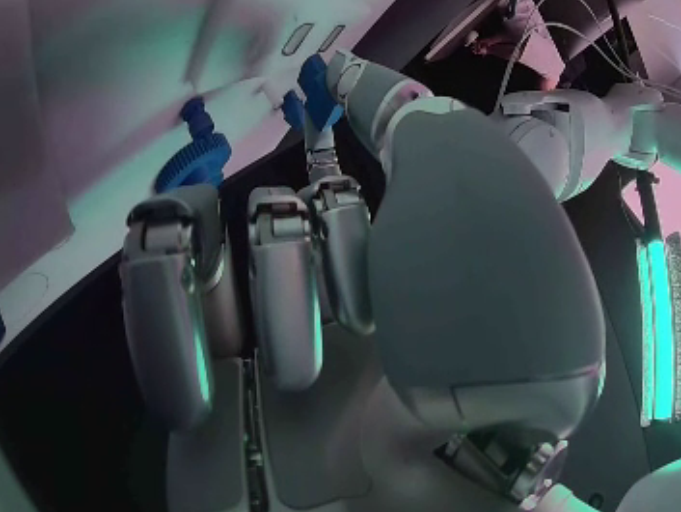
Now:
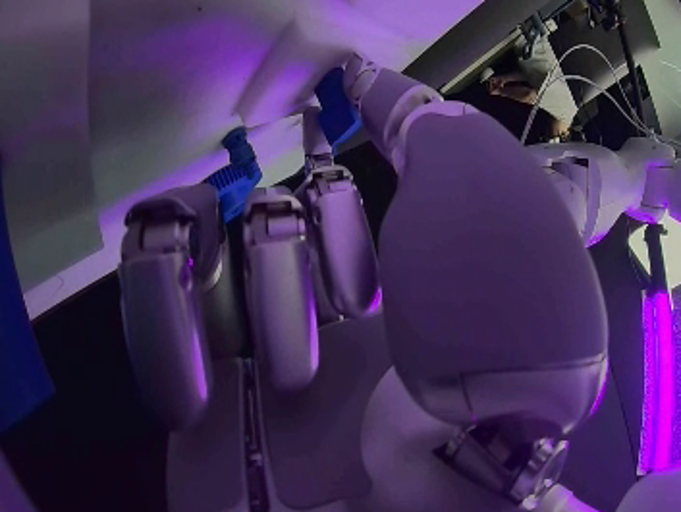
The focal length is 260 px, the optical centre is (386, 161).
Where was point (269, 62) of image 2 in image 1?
[210, 21]
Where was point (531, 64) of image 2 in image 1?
[515, 23]
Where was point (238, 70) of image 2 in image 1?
[180, 33]
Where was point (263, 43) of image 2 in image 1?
[200, 1]
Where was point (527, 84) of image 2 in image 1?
[513, 43]
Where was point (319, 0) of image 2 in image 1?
out of view
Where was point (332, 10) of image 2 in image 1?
out of view
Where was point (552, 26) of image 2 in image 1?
out of view
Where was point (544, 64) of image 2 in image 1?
[528, 22]
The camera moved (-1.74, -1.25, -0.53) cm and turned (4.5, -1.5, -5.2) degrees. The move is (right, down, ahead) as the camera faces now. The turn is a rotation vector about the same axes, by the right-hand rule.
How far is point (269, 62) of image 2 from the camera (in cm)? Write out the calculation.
Match in image 1: (210, 21)
Lens distortion: too large to triangulate
Estimated depth: about 9.5 cm
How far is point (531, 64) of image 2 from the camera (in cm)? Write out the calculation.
Match in image 1: (515, 23)
Lens distortion: too large to triangulate
Estimated depth: about 150.8 cm
